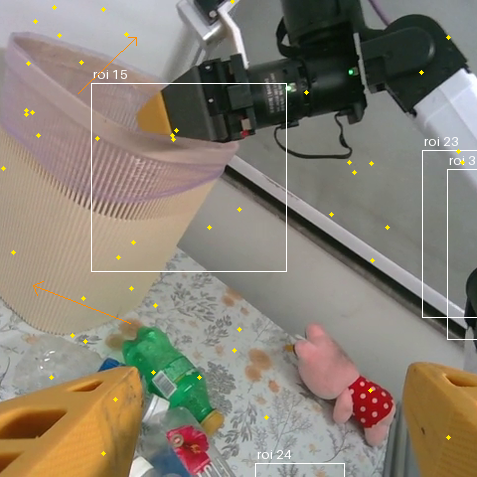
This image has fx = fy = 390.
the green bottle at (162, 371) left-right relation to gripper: left
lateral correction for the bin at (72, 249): left
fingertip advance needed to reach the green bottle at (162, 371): 28.9 centimetres
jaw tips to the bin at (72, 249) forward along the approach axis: 30.9 centimetres
